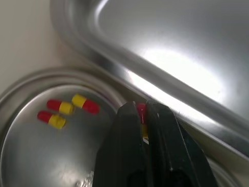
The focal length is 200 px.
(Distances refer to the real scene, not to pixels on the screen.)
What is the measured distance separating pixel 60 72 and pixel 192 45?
101 mm

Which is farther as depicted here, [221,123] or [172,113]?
[221,123]

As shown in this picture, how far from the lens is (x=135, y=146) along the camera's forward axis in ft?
0.210

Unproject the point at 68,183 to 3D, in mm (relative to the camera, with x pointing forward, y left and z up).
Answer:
(134, 37, -60)

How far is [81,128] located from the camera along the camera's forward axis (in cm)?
14.0

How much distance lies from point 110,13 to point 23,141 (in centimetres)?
11.8

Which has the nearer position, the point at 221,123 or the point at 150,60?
the point at 221,123

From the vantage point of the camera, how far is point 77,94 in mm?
142

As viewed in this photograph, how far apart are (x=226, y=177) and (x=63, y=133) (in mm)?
105

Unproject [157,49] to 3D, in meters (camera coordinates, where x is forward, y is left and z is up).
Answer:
(0.156, -0.026, 0.034)

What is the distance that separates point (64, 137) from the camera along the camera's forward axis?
0.139m

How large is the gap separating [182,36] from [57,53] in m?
0.101

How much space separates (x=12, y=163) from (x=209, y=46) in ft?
0.542

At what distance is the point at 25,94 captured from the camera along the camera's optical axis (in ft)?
0.456

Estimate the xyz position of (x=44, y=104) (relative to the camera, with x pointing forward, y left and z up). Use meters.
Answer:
(0.143, 0.057, -0.008)

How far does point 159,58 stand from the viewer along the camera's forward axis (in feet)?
0.505

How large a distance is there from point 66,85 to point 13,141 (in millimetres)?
53

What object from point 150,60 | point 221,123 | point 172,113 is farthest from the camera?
point 150,60

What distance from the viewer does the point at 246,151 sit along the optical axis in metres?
0.115

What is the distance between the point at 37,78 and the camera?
136mm

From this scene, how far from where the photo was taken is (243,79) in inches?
5.79

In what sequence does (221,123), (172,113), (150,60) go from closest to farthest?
(172,113) → (221,123) → (150,60)

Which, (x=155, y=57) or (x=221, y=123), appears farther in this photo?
(x=155, y=57)
